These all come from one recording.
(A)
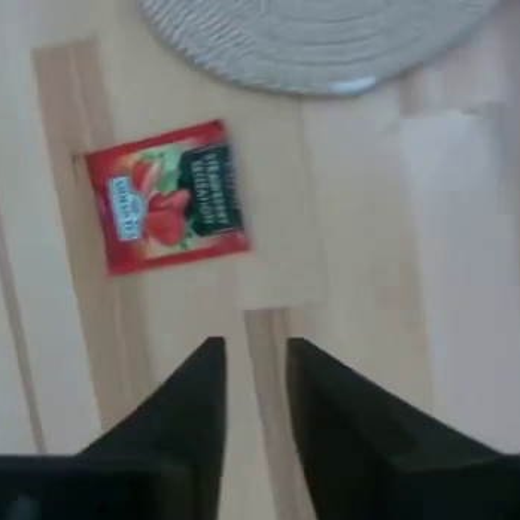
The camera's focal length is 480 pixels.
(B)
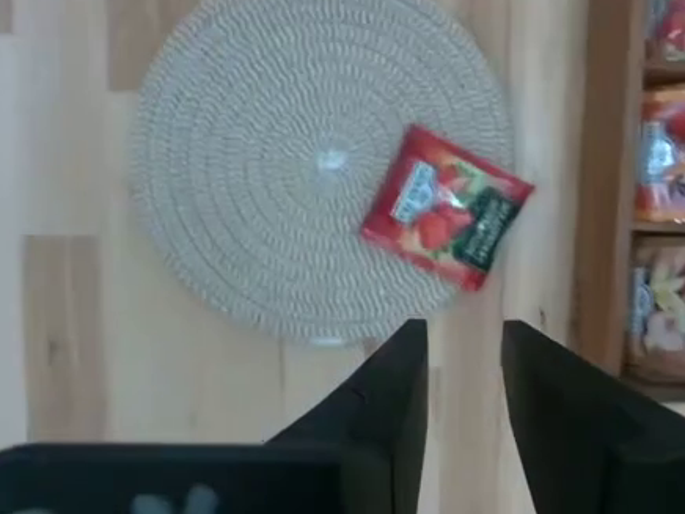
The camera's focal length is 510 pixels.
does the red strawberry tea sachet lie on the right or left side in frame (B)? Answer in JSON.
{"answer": "right"}
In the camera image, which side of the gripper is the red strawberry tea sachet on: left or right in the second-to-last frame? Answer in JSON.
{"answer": "left"}
